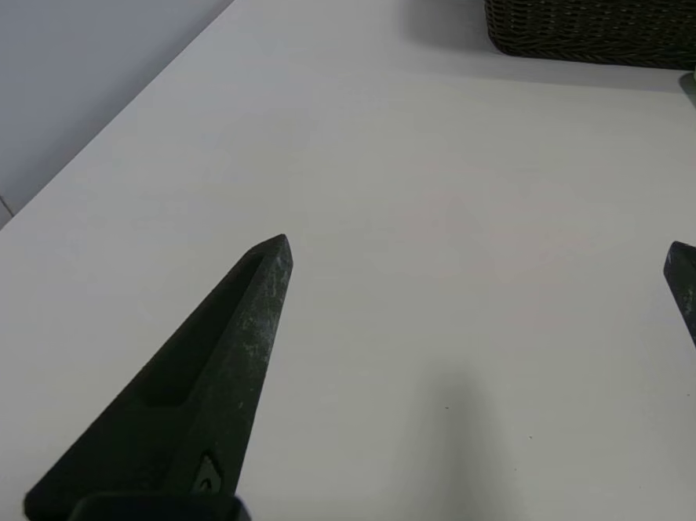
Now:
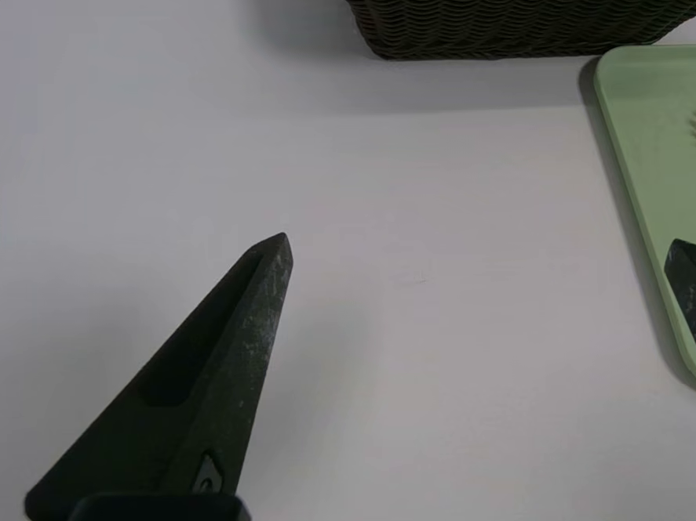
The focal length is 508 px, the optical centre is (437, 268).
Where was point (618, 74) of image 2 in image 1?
out of view
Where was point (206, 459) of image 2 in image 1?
on the gripper
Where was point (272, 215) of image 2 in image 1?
[404, 122]
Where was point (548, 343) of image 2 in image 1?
[666, 226]
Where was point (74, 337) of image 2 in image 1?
[220, 166]
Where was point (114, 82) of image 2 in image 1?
[292, 49]
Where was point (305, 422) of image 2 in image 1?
[415, 244]
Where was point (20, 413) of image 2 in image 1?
[159, 203]
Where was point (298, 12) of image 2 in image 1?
[440, 32]
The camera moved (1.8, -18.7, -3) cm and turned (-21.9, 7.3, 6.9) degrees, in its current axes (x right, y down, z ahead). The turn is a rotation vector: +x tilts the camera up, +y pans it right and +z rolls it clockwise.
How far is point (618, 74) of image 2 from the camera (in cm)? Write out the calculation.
In image 1: out of view, so can't triangulate
Depth ≈ 38.2 cm
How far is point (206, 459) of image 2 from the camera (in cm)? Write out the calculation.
In image 1: it moves with the camera, so can't triangulate
Depth ≈ 7.6 cm
